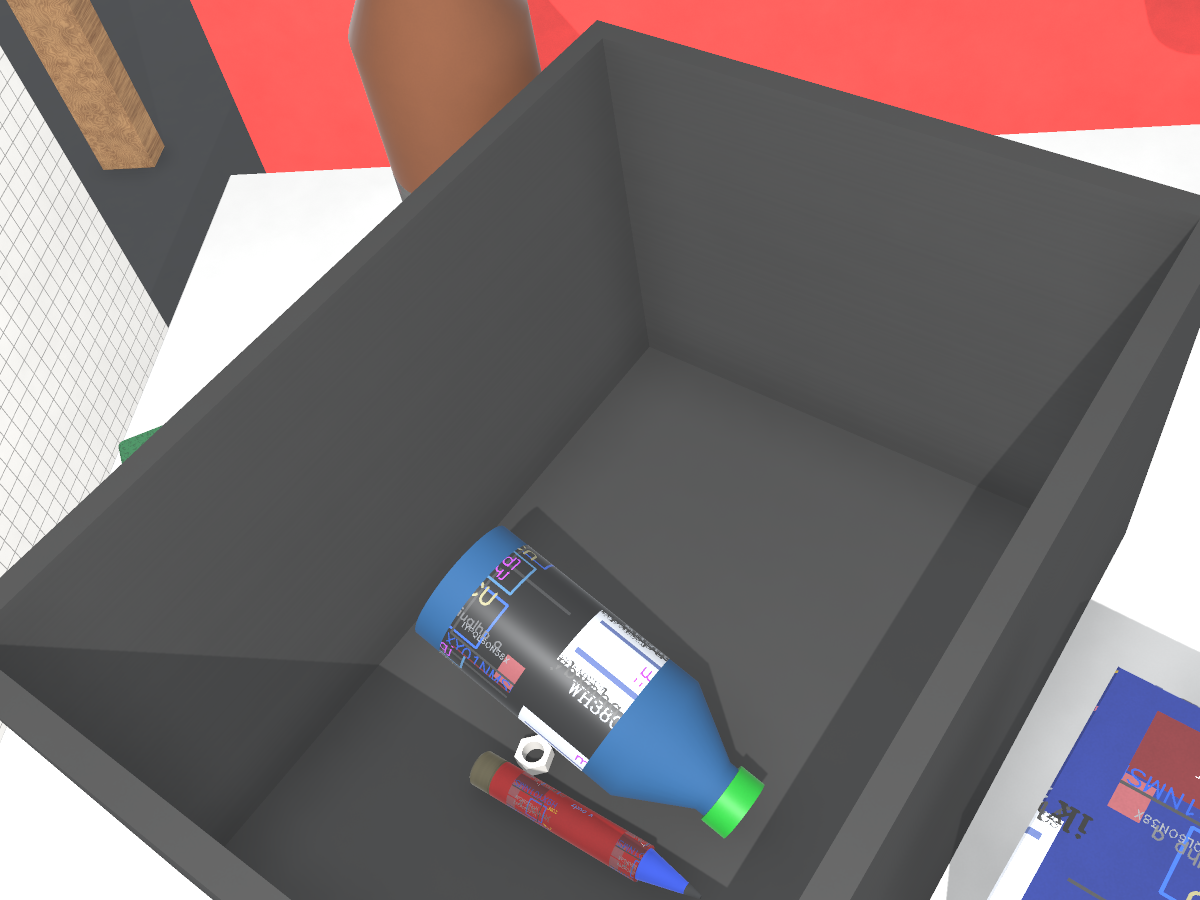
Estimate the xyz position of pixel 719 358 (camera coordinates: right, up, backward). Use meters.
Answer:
(0.070, 0.053, -0.716)

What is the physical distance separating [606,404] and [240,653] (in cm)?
27.4

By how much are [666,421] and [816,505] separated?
10.4cm

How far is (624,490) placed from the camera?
68.8 cm

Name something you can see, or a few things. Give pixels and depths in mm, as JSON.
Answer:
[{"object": "nut", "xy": [532, 745], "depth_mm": 596}, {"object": "bottle", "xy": [584, 681], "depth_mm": 537}]

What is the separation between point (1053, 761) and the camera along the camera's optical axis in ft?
1.852

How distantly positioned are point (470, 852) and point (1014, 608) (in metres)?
0.307

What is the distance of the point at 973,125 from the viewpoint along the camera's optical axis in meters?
0.913

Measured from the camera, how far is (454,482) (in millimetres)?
631

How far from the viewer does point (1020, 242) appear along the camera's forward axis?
521mm

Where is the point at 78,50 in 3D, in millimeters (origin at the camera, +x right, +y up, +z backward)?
(-977, 748, -2299)

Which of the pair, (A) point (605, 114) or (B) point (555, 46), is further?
(B) point (555, 46)

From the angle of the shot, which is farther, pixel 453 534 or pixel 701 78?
pixel 453 534

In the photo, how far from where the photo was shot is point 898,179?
0.536 meters

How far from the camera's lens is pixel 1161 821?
0.376m

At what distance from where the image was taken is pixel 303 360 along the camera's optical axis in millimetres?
500

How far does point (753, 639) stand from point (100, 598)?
31.2cm

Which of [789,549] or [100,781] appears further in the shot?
[789,549]
